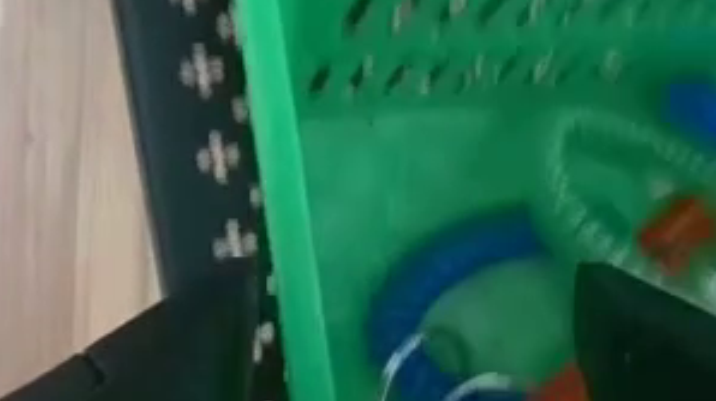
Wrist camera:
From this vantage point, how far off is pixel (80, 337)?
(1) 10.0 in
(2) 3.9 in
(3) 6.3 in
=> 1
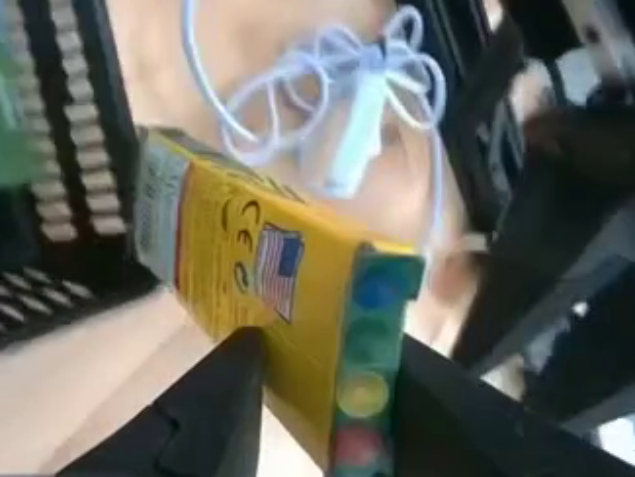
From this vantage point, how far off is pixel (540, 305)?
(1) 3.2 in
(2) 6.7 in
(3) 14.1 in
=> 2
